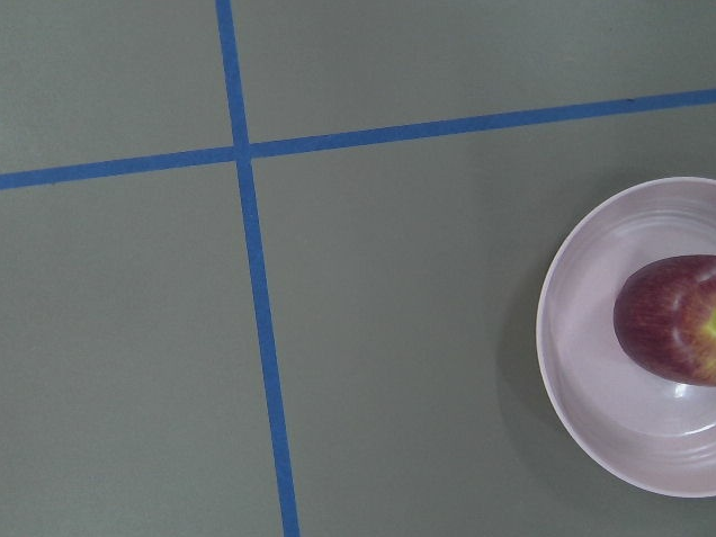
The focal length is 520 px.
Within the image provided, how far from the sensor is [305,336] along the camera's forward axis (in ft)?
1.124

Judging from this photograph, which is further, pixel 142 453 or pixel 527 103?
pixel 527 103

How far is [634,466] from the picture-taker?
0.328 meters

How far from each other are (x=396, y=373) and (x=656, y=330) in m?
0.156

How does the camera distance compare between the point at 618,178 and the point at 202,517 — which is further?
the point at 618,178

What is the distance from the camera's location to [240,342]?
34.0 centimetres

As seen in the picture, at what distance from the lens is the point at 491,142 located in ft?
1.163

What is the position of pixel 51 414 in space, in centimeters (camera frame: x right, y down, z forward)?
(-19.6, 9.4, 33.3)

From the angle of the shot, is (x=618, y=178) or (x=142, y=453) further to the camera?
(x=618, y=178)

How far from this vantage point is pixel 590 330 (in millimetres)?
344

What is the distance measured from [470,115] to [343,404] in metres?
0.211

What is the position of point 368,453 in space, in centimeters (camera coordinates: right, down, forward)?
(0.7, 12.1, 34.1)

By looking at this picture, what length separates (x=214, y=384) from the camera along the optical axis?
338 millimetres

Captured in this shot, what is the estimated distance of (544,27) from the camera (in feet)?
1.181

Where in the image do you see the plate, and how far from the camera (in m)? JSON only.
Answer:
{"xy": [583, 372], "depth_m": 0.342}

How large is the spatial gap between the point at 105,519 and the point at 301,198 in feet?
0.791

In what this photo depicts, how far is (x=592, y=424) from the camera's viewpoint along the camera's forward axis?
33.5 cm

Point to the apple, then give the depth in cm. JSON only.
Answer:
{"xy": [672, 320], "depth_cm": 29.3}

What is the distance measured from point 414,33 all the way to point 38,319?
1.022 ft
